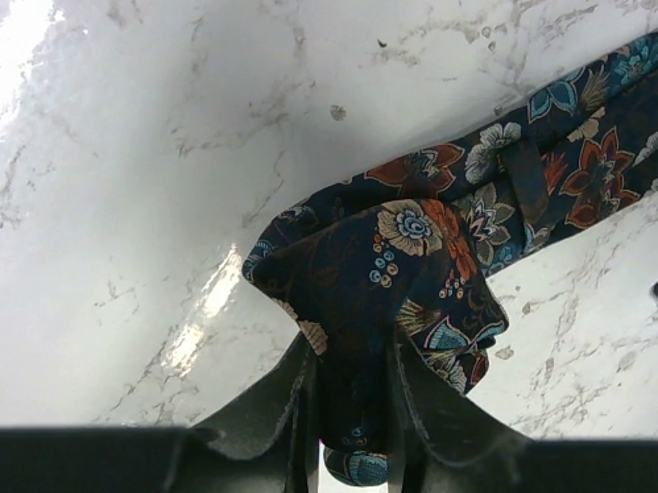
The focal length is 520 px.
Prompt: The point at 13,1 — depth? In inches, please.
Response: Roughly 5.5 in

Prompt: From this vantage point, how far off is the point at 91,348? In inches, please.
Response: Roughly 7.1 in

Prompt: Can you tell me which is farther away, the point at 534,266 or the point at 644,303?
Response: The point at 644,303

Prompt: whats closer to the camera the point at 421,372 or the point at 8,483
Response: The point at 8,483

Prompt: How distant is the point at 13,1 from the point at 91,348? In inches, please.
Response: Roughly 4.2 in

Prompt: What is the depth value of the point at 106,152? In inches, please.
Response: Roughly 6.2 in

